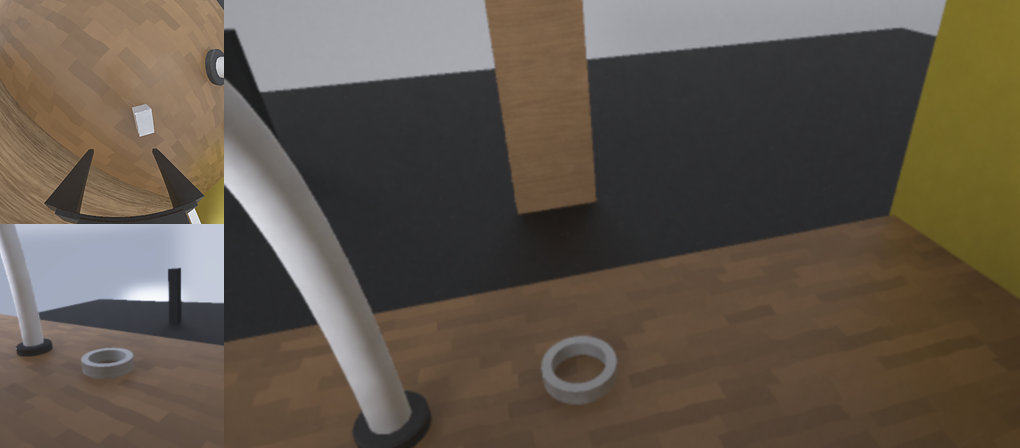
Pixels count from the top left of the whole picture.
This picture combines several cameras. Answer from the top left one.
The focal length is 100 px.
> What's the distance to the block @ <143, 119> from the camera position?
Roughly 166 mm
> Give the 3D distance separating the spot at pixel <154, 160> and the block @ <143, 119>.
Roughly 150 mm
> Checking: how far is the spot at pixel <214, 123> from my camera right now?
Roughly 201 mm
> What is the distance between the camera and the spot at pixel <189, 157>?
Roughly 242 mm
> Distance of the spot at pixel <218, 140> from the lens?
Roughly 224 mm
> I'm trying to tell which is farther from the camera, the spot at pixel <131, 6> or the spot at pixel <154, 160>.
The spot at pixel <154, 160>
